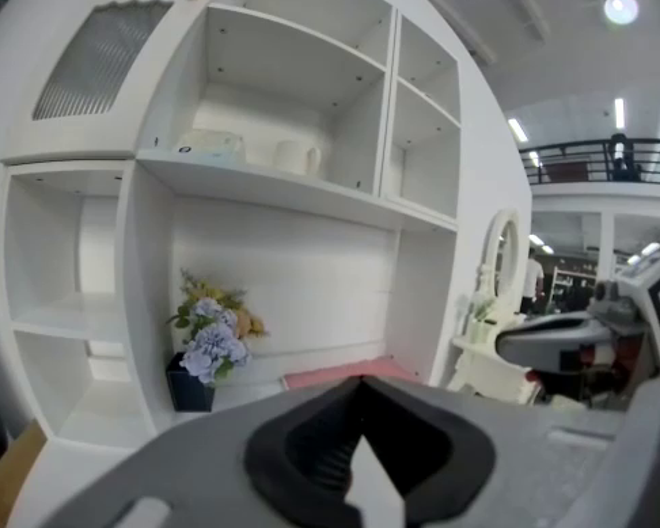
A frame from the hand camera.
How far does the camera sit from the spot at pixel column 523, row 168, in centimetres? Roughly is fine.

About 145 cm.

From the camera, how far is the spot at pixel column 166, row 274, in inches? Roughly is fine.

About 17 in.

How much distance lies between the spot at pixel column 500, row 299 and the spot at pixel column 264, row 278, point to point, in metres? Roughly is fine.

About 1.74 m.

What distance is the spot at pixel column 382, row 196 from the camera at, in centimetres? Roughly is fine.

About 41 cm.

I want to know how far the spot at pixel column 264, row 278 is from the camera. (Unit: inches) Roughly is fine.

About 23 in.

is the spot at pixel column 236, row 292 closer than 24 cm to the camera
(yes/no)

No.

